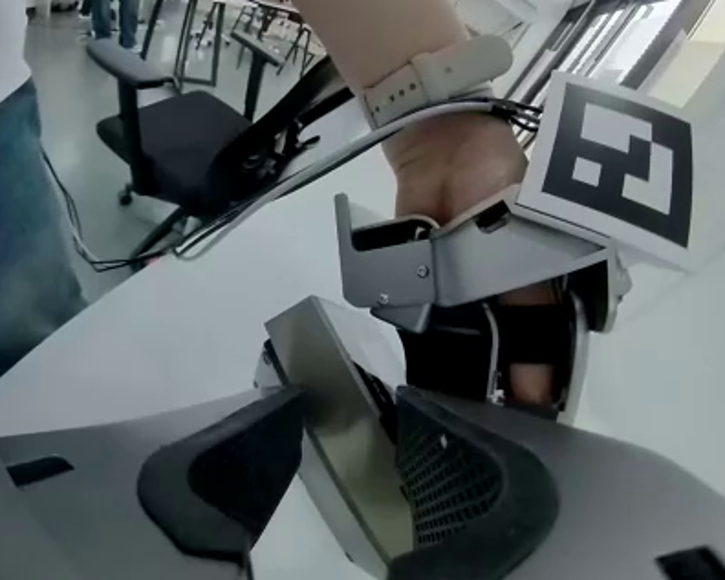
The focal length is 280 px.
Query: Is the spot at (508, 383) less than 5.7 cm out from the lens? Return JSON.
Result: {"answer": false}
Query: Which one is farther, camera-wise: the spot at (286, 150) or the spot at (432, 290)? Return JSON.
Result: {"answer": "spot at (286, 150)"}
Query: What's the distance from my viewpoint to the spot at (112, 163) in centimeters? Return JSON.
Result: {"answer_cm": 91.2}
